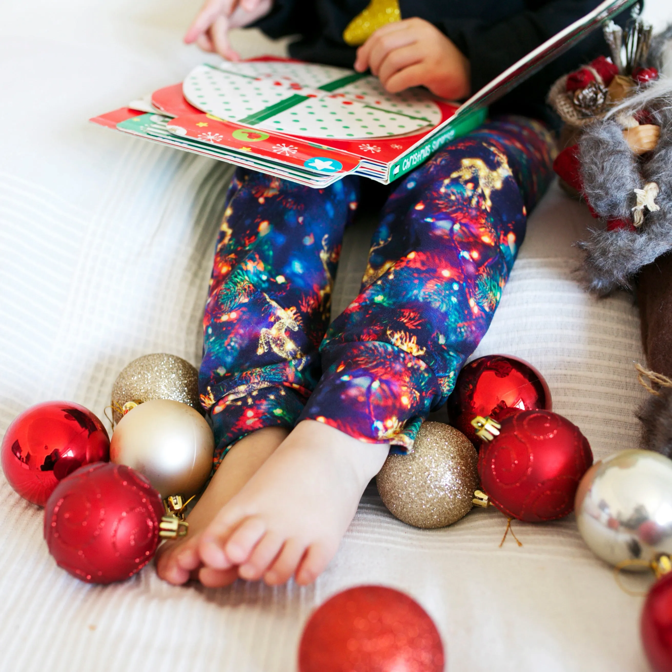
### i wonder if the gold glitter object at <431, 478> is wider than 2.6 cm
Yes.

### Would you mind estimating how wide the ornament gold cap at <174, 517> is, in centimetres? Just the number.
1.3

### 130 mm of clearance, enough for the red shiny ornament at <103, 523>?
Yes.

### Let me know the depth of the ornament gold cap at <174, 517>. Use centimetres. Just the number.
49.7

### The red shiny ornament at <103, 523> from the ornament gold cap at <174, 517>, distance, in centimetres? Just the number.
3.9

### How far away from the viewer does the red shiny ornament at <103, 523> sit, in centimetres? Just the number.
47.3

